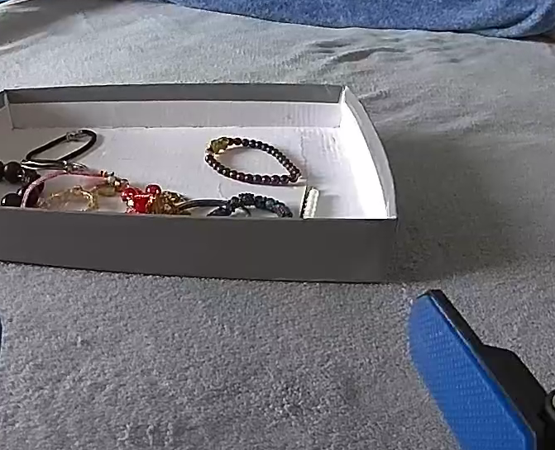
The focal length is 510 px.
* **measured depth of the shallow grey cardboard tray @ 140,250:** 9 in.
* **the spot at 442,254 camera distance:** 11 in.
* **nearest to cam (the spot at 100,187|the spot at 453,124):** The spot at 100,187.
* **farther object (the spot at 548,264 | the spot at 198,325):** The spot at 548,264.
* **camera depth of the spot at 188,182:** 13 in.
